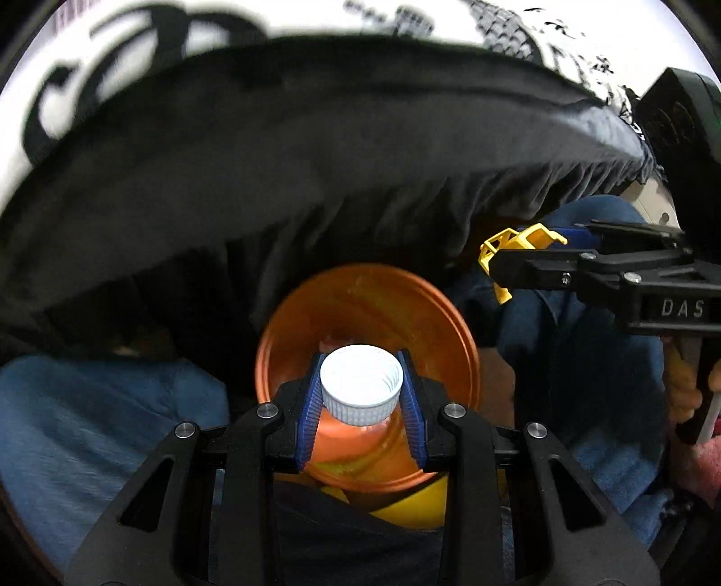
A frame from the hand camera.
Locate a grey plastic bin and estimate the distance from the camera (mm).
This photo doesn't show any grey plastic bin.
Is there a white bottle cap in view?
Yep.
